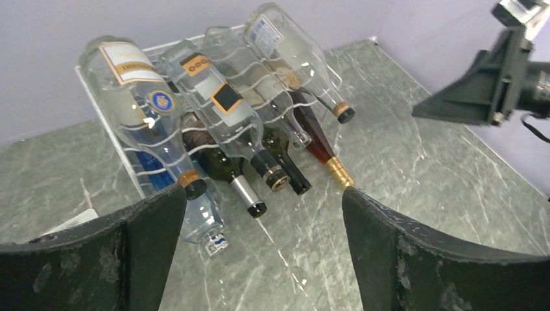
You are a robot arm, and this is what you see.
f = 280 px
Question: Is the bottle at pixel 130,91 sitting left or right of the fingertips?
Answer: left

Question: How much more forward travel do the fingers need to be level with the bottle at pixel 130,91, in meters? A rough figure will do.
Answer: 0.19

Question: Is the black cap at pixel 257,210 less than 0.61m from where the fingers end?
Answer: Yes.

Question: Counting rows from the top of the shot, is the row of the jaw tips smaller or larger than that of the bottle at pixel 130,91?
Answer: Larger.

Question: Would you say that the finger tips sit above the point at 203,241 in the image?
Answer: Yes.

